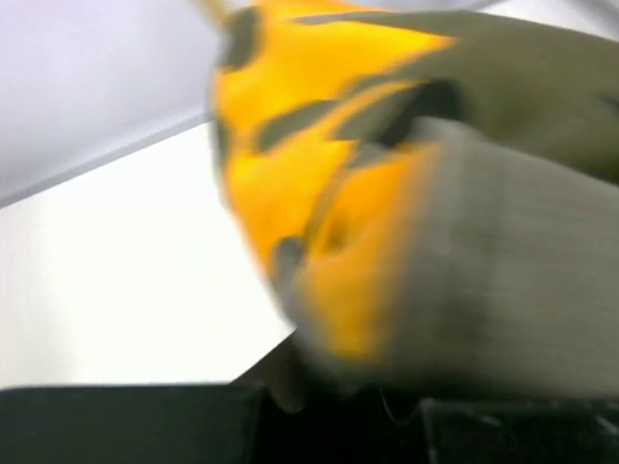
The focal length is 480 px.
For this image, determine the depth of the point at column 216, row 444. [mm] 32 mm
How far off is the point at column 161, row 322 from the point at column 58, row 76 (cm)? 26.8 cm
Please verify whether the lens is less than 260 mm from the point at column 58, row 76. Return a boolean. False
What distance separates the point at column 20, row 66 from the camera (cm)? 47.8 cm
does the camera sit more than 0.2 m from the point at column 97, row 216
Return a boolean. True
